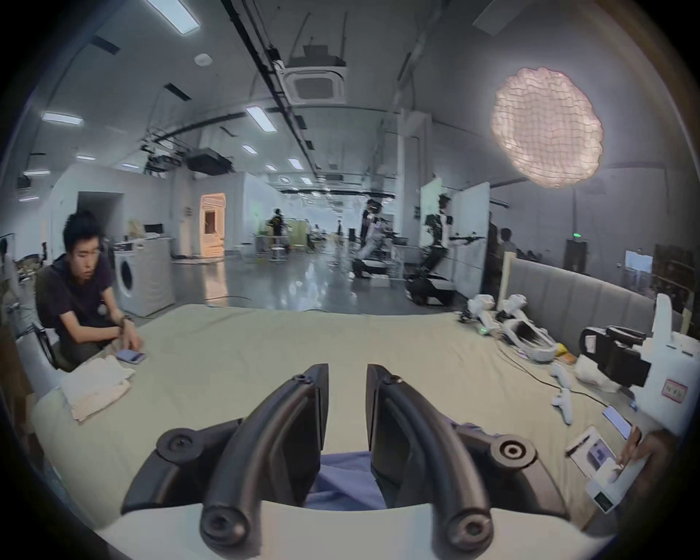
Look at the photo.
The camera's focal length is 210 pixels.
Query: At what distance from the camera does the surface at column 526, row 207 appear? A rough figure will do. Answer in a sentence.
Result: The surface at column 526, row 207 sits 5.1 m from the camera.
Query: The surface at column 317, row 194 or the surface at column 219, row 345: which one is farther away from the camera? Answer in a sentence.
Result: Of the surface at column 317, row 194 and the surface at column 219, row 345, the camera is farther from the surface at column 317, row 194.
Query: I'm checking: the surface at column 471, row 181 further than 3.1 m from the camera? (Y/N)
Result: Y
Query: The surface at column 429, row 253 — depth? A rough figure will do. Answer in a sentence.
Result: Measured from the camera, the surface at column 429, row 253 is 2.7 m away.
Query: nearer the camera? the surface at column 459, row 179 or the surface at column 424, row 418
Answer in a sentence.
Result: Weighing the surface at column 459, row 179 against the surface at column 424, row 418 for camera distance, the nearer is the surface at column 424, row 418.
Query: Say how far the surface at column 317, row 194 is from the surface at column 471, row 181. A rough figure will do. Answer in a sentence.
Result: The segment joining the surface at column 317, row 194 and the surface at column 471, row 181 has a length of 5.5 m.
